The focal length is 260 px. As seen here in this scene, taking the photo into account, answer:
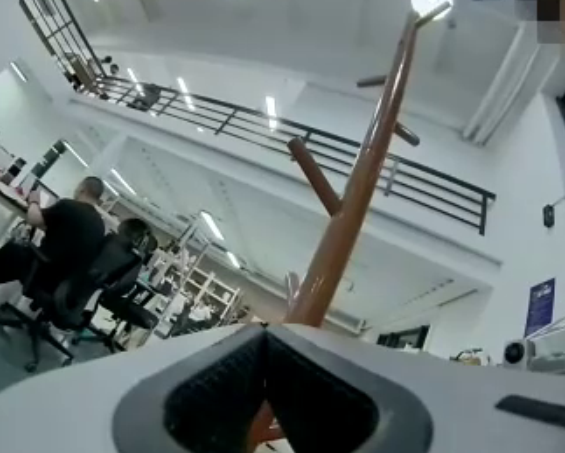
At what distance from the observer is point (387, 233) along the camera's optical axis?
2885 mm

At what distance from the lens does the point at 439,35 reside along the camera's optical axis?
3.261 m

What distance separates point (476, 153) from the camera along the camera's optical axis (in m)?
3.548

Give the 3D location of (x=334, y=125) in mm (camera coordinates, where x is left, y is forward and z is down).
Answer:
(-908, 4241, -1706)

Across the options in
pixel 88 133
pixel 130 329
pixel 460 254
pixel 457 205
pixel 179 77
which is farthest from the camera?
pixel 179 77

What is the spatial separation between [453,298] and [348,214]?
4015 mm

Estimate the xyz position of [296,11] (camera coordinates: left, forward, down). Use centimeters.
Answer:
(-32.5, 403.3, -402.3)

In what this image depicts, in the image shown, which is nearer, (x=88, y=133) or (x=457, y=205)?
(x=457, y=205)

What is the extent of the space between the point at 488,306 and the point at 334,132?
10.721ft

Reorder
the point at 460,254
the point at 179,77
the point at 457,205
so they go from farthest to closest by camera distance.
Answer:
the point at 179,77 → the point at 457,205 → the point at 460,254

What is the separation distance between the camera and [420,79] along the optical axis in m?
4.041

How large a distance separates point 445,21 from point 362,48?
1582 millimetres

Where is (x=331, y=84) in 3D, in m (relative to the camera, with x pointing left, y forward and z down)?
(-0.940, 4.443, -2.602)

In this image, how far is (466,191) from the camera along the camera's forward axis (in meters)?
3.251

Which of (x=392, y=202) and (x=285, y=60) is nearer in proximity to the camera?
(x=392, y=202)

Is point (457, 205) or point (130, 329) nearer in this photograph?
point (130, 329)

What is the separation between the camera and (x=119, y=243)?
5.072 ft

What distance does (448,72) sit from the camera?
368.0cm

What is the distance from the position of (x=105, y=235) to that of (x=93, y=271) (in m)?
0.256

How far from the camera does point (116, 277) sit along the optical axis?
67.75 inches

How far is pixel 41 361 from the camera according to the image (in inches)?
50.21

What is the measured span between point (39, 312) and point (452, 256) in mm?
3790

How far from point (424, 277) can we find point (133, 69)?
935.1 cm
